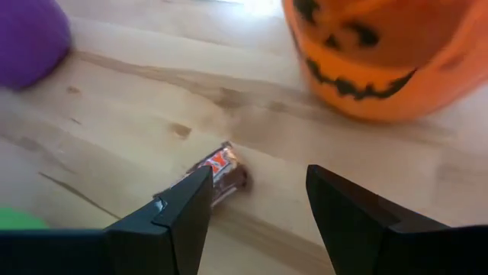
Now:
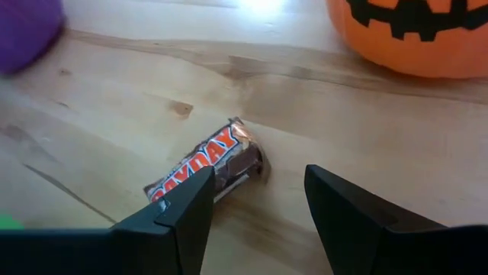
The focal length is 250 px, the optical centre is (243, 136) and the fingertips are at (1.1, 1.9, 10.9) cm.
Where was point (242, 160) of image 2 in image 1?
[231, 176]
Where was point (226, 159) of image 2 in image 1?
[220, 175]
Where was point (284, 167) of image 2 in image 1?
[265, 182]
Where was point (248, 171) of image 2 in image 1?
[236, 185]
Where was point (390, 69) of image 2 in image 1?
[341, 110]
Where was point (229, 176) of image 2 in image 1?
[222, 188]
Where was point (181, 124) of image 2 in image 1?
[180, 145]
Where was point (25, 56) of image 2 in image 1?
[35, 73]
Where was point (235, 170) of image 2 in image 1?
[226, 184]
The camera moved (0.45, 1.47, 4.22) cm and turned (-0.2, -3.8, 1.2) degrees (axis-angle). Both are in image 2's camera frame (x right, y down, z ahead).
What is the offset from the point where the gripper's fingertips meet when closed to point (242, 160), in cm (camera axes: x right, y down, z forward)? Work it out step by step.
Match in image 1: (231, 176)
Lens distortion: small, but there's too little parallax to triangulate reliably
Depth ≈ 12.3 cm
Right of the camera = (x − centre x) × depth / focal length = (242 − 243) × 12.3 / 250 = 0.0 cm
Down from the camera = (y − centre y) × depth / focal length = (160 − 136) × 12.3 / 250 = 1.2 cm
Offset = (right, down, depth) − fingertips = (0.0, 1.2, 12.3) − (1.1, 1.9, 10.9) = (-1.1, -0.7, 1.4) cm
Between the fingers? no
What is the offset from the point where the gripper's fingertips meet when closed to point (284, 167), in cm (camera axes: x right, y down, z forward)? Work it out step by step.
Match in image 1: (265, 182)
Lens distortion: small
With the camera's turn undone = (265, 182) rotated by (0.2, 3.8, -1.2) degrees = (283, 181)
Shift in y = 181 − 167 = 14 px
Pixels from centre = 181 − 136 = 45 px
Depth = (focal length × move down − pixels from centre × move ahead) / shift = (250 × 1.47 − 45 × 4.22) / 14 = (367.5 − 189.9) / 14 = 177.6 / 14 = 12.7 cm
Right of the camera = (x − centre x) × depth / focal length = (284 − 243) × 12.7 / 250 = 2.1 cm
Down from the camera = (y − centre y) × depth / focal length = (167 − 136) × 12.7 / 250 = 1.6 cm
Offset = (right, down, depth) − fingertips = (2.1, 1.6, 12.7) − (1.1, 1.9, 10.9) = (1.0, -0.3, 1.8) cm
Between the fingers? no
